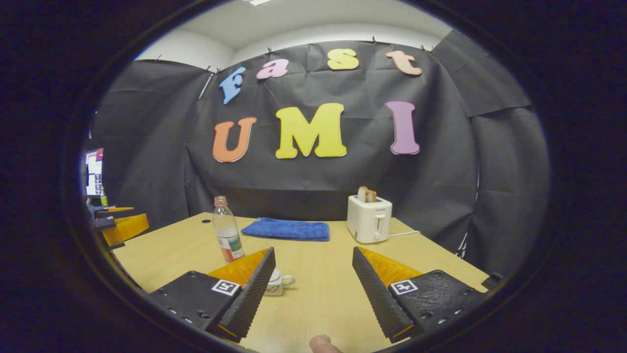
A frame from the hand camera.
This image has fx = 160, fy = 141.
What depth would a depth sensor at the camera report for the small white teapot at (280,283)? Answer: Approximately 0.262 m.
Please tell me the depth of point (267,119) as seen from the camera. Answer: Approximately 0.846 m.
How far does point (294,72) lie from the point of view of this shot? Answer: Approximately 0.789 m.
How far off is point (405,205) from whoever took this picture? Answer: Approximately 0.738 m.
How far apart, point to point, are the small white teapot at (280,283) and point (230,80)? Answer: Approximately 1.428 m.
